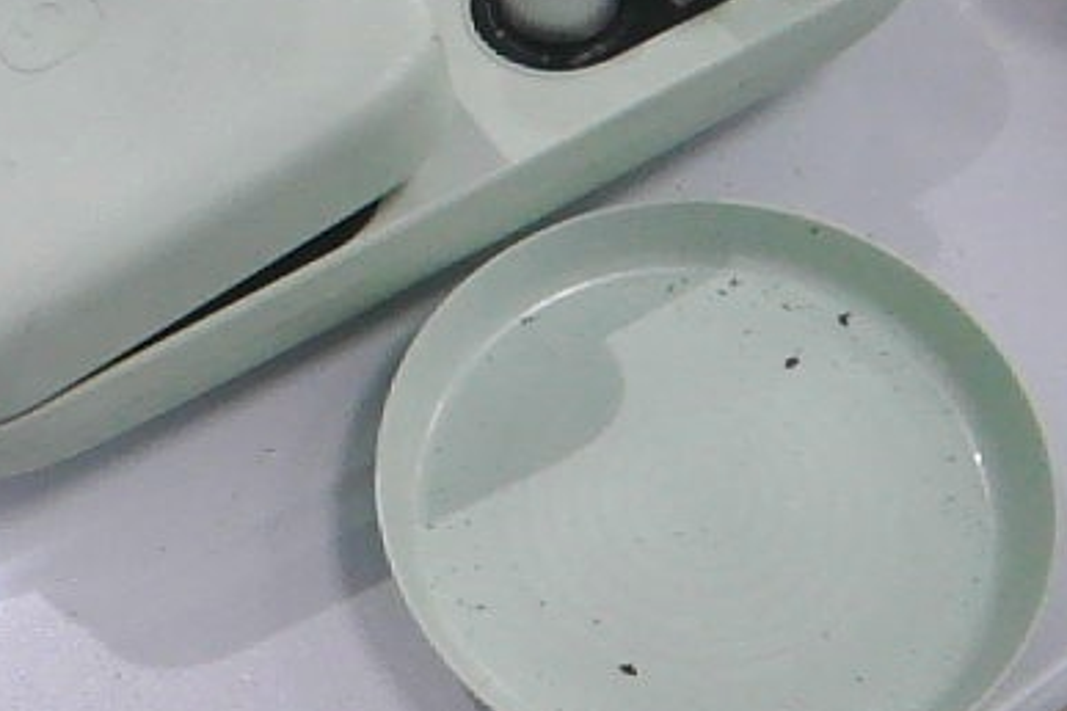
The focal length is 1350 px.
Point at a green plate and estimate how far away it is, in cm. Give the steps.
Position in the image: (718, 480)
Opposite edges: (379, 500), (1051, 500)
Span in the image = 1051 - 379 = 672 px
Physical span ≈ 18.3 cm
Distance from the camera = focal length * physical span / span in the image = 1350 * 18.3 / 672 = 36.8 cm
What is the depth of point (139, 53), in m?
0.323
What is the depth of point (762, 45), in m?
0.389
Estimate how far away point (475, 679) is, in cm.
35.5
